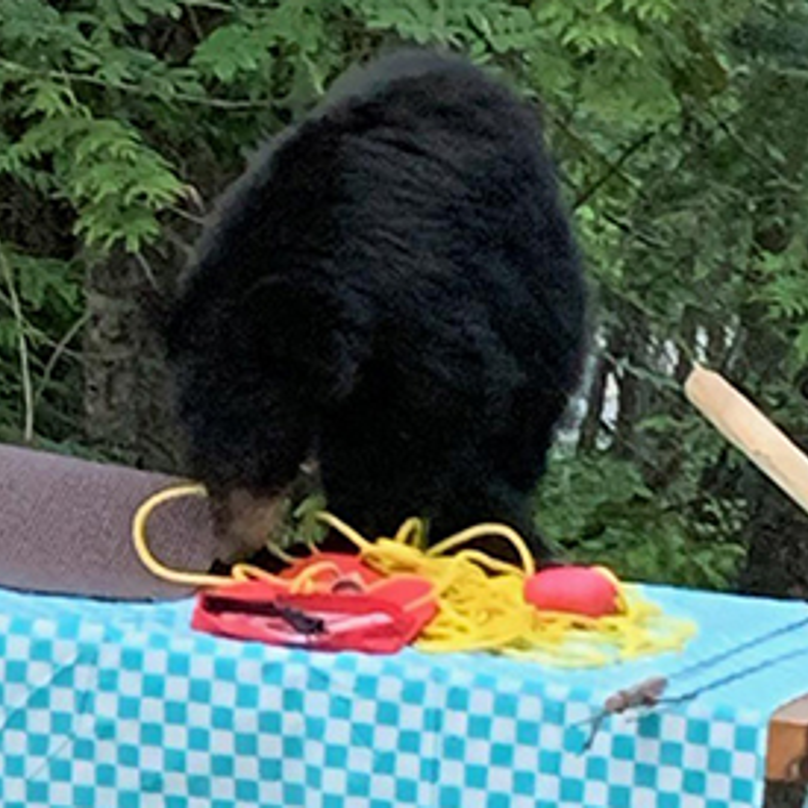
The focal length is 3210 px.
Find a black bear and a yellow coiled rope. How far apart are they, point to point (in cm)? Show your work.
Black bear: at (383, 309), depth ≈ 392.1 cm
Yellow coiled rope: at (468, 597), depth ≈ 393.3 cm
Gap in the image plane ≈ 36.7 cm
Depth gap = 393.3 - 392.1 = 1.2 cm
Straight-line distance = √(gap in the image plane² + depth gap²) = √(36.7² + 1.2²) = 36.7 cm
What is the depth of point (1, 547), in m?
4.05
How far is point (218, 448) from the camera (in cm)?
398.3
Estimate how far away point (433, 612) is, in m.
3.83
